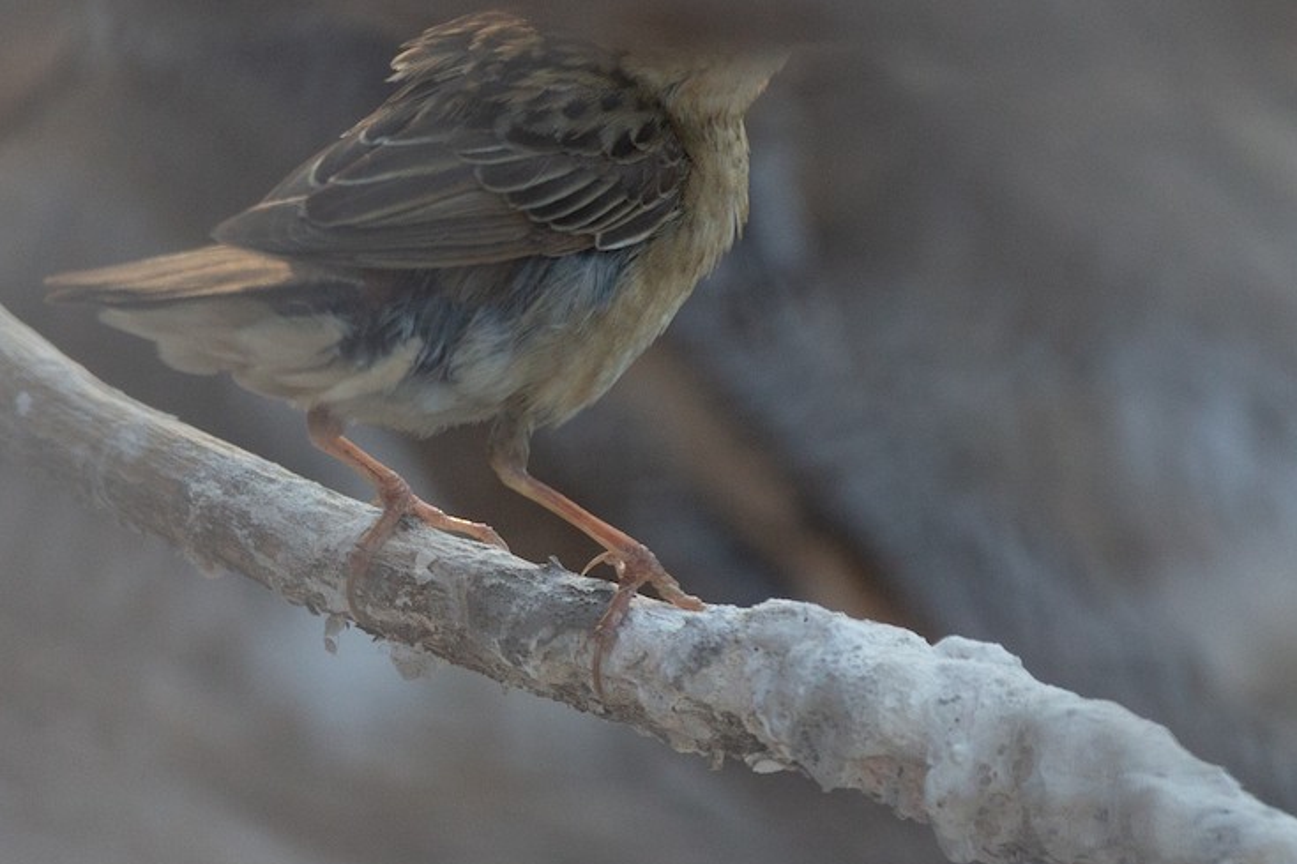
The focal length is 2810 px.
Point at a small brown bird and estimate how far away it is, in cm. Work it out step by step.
Position in the image: (467, 260)
Edges: (181, 368), (778, 62)
Apparent span = √((778 - 181)² + (368 - 62)²) = 671 px
Physical span ≈ 9.0 cm
Depth = focal length × physical span / apparent span = 2810 × 9.0 / 671 = 37.7 cm
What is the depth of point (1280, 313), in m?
0.471
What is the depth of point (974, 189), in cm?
43.5
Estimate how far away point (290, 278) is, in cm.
35.5
